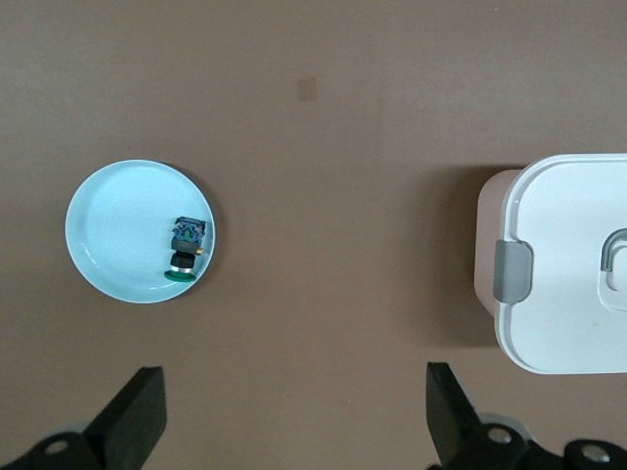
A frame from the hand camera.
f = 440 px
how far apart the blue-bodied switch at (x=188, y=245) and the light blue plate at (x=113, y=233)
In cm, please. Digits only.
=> 10.6
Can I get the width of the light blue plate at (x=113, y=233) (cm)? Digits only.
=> 18.5
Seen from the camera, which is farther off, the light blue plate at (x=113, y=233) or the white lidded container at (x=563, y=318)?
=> light blue plate
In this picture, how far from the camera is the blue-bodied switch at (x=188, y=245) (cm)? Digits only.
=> 54.8
